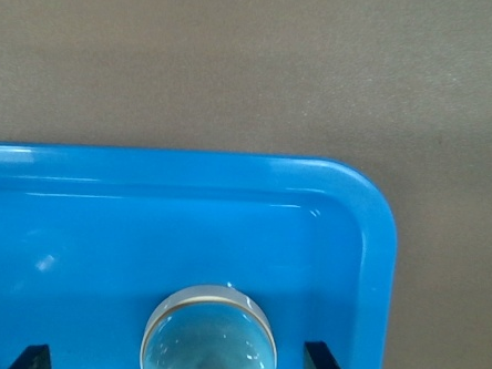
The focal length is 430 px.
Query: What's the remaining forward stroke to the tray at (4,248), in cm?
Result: ~4.2 centimetres
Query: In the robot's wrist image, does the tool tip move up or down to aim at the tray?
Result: up
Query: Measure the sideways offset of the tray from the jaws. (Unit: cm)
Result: 8.3 centimetres to the left
